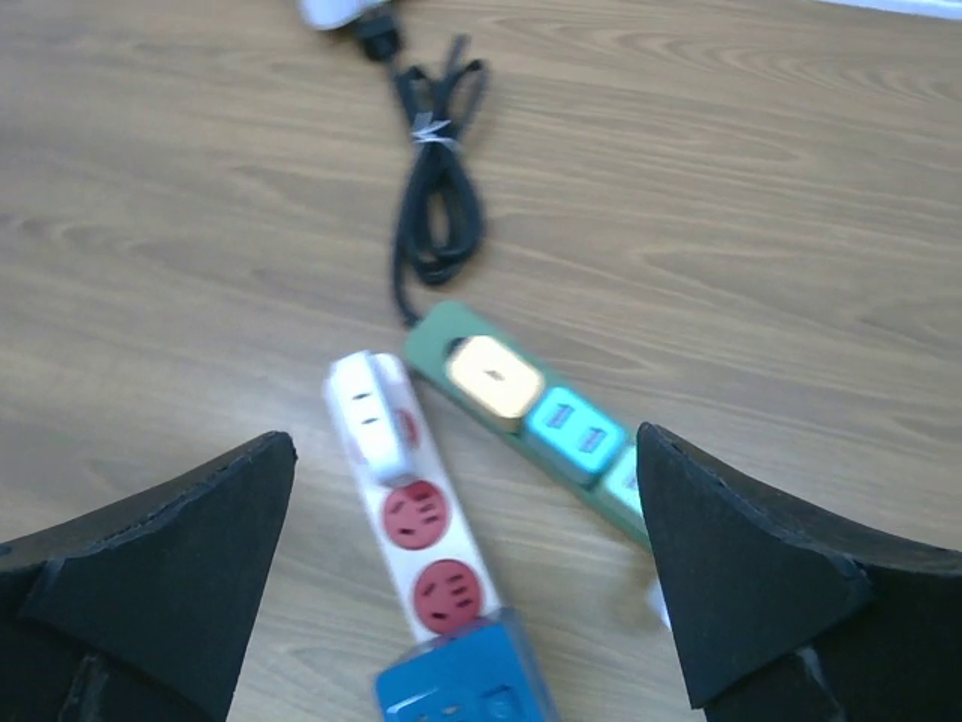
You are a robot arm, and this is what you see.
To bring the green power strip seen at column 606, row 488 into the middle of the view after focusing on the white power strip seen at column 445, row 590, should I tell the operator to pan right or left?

Right

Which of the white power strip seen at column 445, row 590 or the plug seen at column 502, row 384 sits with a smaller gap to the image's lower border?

The white power strip

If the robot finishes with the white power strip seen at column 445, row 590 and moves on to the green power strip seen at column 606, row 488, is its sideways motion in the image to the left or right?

Right

